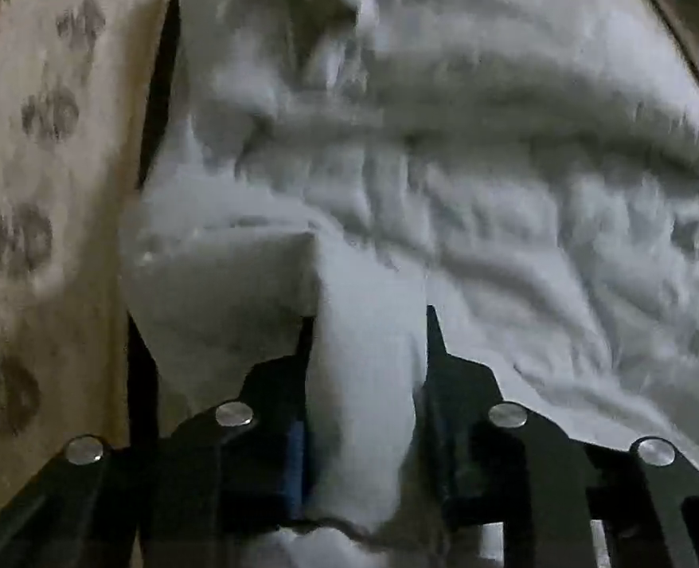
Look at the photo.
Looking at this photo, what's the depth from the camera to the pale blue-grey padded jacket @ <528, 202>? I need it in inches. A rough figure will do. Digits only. 12
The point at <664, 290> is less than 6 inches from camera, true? nope
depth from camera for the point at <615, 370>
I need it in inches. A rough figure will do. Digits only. 10
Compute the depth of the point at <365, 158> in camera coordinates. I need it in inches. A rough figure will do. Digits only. 11
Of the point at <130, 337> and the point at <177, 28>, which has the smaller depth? point at <130, 337>
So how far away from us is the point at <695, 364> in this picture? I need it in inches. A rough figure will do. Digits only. 11
